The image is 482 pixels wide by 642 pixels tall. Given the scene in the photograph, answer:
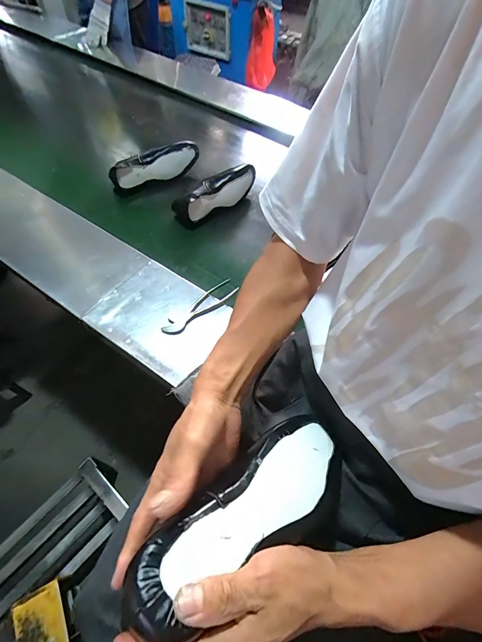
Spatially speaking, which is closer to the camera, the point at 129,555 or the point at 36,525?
the point at 129,555

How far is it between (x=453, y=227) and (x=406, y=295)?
0.06 metres

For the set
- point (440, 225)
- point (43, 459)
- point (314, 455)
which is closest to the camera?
point (440, 225)

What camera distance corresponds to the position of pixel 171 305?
727 millimetres

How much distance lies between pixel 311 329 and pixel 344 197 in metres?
0.15

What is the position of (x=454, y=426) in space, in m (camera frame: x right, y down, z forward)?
(0.164, 0.081, 0.246)

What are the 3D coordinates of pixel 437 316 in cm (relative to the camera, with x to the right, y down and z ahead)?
(14.8, -0.3, 24.2)

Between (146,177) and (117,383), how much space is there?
87.7 cm

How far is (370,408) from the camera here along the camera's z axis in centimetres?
33.4

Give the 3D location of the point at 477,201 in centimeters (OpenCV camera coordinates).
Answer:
(14.5, -7.3, 19.6)

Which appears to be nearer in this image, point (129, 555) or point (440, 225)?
point (440, 225)

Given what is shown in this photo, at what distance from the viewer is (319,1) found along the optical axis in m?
1.46

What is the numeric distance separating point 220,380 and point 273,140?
131.2cm

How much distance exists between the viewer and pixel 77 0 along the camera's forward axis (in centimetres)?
187.6

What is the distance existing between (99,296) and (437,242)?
0.69m

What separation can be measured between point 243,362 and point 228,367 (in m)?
0.02

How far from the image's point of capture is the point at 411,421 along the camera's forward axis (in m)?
0.29

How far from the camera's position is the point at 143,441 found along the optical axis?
1.25 metres

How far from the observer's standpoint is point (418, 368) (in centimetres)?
27.0

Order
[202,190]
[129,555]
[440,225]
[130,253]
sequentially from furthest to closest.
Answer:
[202,190], [130,253], [129,555], [440,225]

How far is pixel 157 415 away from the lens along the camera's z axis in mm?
1334

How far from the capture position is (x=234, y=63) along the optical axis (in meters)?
2.29

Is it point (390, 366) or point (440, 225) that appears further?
point (390, 366)
